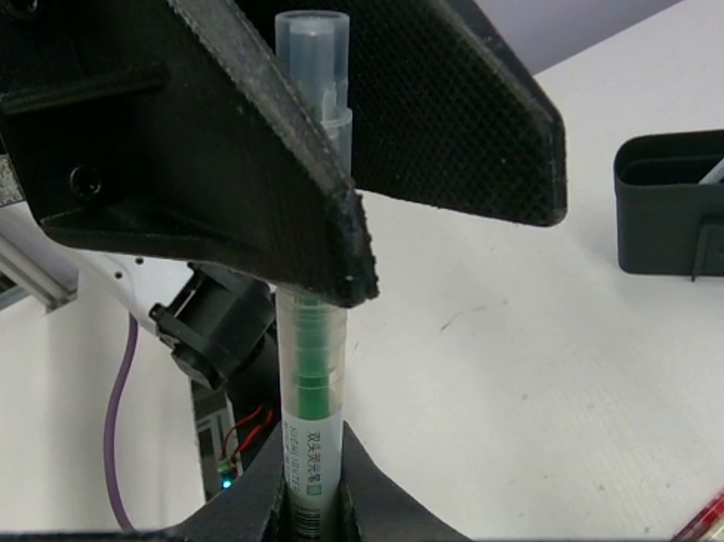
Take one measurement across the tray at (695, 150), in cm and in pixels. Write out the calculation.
True size ~ 10.4 cm
Edges: (698, 132), (698, 277)
Size in pixels = 277 - 132 = 145 px
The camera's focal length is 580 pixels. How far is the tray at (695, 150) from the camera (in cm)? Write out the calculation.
Distance = focal length * true size / size in pixels = 580 * 10.4 / 145 = 41.6 cm
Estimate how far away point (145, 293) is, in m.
0.42
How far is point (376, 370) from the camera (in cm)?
51.5
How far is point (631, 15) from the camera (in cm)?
65.8
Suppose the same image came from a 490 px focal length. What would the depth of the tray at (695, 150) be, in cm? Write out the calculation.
Distance = focal length * true size / size in pixels = 490 * 10.4 / 145 = 35.1 cm
